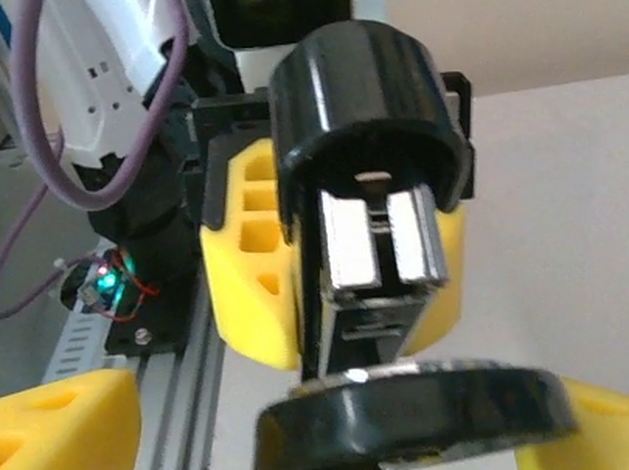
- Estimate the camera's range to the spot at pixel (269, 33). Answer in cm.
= 17.7
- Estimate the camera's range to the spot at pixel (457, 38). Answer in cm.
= 75.7
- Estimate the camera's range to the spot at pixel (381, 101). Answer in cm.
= 7.8
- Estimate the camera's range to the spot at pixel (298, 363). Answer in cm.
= 14.4
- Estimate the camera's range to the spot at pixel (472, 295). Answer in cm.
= 49.7
